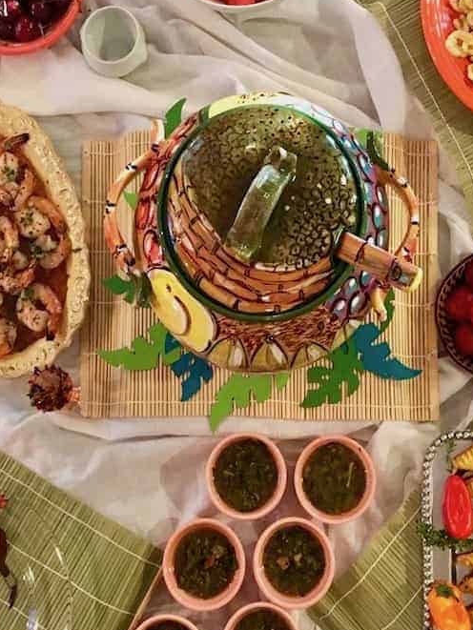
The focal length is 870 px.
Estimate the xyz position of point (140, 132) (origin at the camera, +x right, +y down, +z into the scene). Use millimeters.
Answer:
(-155, -296, 1430)

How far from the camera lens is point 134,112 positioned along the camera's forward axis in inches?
57.0

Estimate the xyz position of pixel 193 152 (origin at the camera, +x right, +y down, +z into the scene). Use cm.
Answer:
(-4, -15, 81)

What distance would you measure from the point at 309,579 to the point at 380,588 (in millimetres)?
115

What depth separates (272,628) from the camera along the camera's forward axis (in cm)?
129

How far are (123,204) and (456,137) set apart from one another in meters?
0.54

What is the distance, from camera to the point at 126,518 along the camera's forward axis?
136cm

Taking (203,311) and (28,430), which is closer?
(203,311)

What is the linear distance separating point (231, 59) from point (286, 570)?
0.82 meters

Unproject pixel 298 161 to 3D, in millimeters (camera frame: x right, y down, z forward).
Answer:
(54, -135, 772)

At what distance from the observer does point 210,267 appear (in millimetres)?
829

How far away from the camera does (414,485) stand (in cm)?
135

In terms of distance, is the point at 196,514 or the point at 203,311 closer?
the point at 203,311

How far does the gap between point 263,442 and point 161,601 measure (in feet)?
0.97

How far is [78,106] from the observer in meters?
1.43

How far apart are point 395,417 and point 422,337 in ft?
0.44

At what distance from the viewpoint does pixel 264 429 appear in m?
1.36

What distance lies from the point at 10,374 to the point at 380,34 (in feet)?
2.59

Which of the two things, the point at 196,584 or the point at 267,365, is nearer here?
the point at 267,365

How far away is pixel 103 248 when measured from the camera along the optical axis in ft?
4.60

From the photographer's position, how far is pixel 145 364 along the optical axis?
1.35 m
